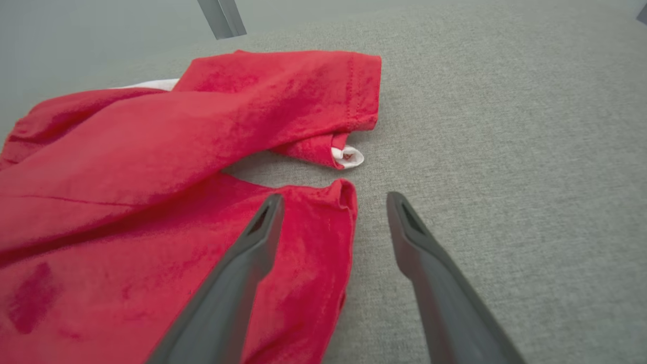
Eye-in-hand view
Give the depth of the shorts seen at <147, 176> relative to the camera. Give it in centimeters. 12.0 centimeters
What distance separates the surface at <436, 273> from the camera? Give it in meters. 0.072 meters
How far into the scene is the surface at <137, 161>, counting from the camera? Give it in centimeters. 12.1 centimeters
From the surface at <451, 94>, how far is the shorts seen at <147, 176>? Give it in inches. 7.6 inches
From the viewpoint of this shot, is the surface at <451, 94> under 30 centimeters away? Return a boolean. true
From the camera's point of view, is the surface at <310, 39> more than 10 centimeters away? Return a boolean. true
